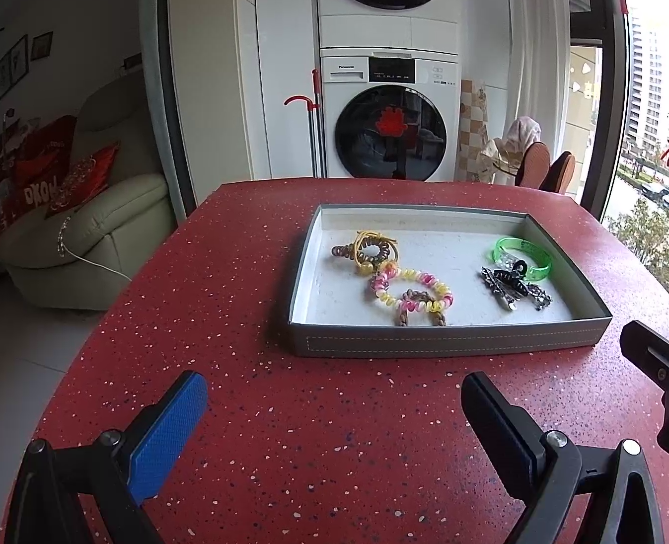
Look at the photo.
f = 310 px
The camera is separated from pixel (196, 56) by 80 cm.
The camera is separated from pixel (406, 206) by 37 cm.
The camera is separated from pixel (157, 213) by 108 cm.
The camera is separated from pixel (407, 521) by 13 cm.
The camera is separated from pixel (282, 285) by 31 cm.
The camera is separated from pixel (443, 275) by 30 cm.
Measured point to point, pixel (406, 206) and pixel (407, 521) are 33 cm apart.
